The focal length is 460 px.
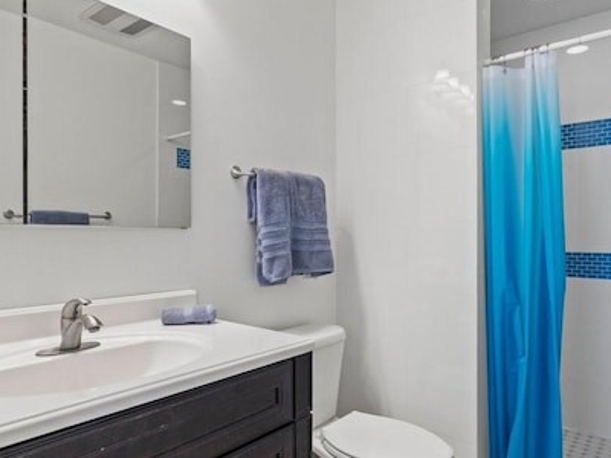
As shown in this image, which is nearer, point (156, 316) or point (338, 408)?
point (156, 316)

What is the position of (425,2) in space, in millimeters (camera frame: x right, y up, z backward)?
(508, 955, -1939)

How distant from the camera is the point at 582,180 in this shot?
99.4 inches

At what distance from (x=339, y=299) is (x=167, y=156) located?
1.11 metres

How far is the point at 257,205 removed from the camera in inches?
67.5

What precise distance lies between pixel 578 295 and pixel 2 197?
2.69 metres

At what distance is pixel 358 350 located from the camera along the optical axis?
2165mm

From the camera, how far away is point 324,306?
84.8 inches

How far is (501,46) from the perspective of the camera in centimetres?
292

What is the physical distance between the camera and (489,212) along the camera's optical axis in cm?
180

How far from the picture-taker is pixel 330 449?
1.48m

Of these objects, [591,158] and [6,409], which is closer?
[6,409]

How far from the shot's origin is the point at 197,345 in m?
1.16

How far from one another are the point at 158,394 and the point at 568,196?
99.5 inches

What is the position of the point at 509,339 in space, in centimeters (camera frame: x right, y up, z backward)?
(81, -44, -178)

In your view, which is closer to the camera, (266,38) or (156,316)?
(156,316)

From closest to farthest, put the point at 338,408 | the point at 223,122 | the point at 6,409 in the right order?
the point at 6,409
the point at 223,122
the point at 338,408

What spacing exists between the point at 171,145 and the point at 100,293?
52cm

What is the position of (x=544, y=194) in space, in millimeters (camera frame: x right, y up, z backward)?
(913, 130, -1725)

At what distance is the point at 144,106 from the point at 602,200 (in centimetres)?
235

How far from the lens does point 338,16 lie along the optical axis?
2265mm

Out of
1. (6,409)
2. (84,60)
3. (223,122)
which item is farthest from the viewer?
(223,122)

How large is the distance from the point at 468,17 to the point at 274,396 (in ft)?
5.25
